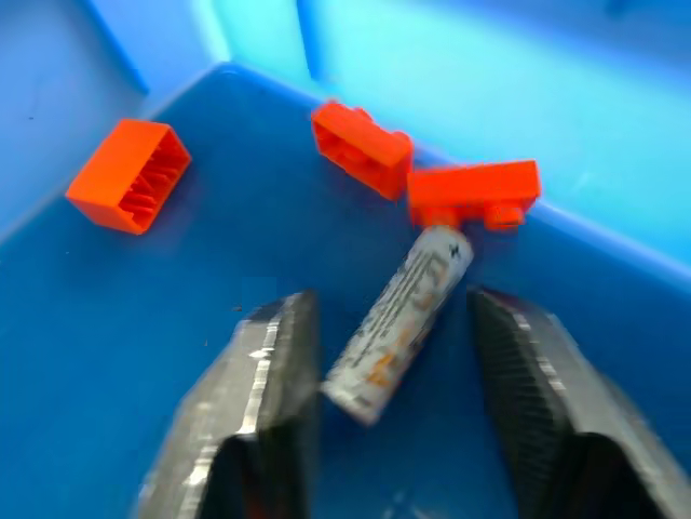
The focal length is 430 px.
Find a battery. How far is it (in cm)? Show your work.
Location: (363, 378)
Opposite edges: (374, 305), (424, 336)
Size in the image = √((424 − 374)² + (336 − 305)²) = 59 px
True size ≈ 1.3 cm
Depth = focal length × true size / size in the image = 430 × 1.3 / 59 = 9.5 cm
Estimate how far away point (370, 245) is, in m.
0.118
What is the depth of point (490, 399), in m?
0.085
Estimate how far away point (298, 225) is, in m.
0.124
